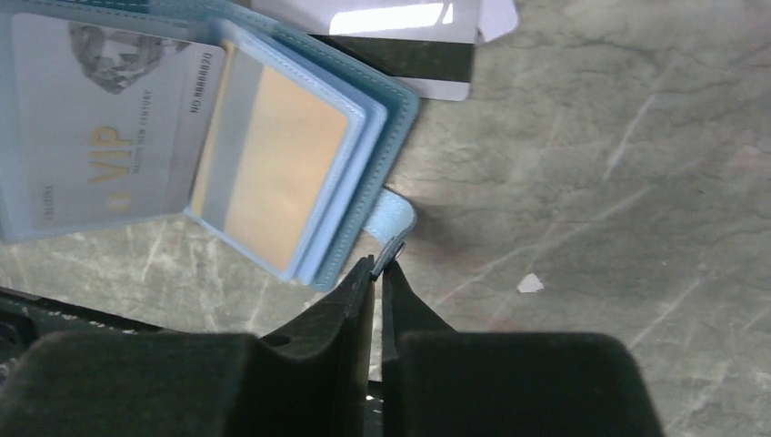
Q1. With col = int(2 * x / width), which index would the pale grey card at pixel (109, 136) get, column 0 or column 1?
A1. column 0

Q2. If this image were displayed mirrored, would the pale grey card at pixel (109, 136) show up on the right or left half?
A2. right

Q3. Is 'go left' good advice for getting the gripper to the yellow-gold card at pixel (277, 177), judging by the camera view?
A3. yes

